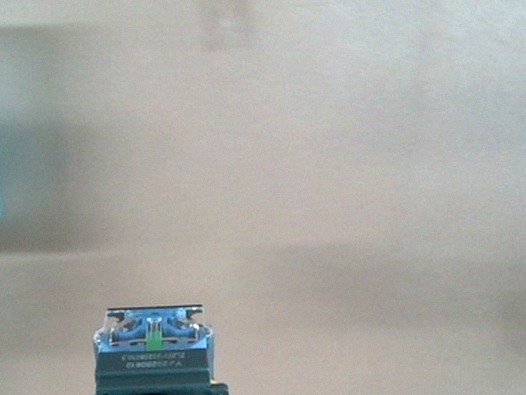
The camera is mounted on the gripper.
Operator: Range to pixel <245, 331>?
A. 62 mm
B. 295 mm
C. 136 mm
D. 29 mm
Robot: B
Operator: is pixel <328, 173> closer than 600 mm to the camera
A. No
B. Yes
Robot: B
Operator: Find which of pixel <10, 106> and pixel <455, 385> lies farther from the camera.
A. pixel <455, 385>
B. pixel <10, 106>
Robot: A
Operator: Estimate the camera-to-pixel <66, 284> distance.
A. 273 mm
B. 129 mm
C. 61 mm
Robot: A
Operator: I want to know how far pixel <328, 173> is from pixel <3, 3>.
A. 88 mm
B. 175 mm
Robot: B
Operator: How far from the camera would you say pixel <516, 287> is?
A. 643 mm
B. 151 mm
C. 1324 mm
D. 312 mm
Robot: D
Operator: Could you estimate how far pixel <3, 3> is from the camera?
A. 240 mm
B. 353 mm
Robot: A
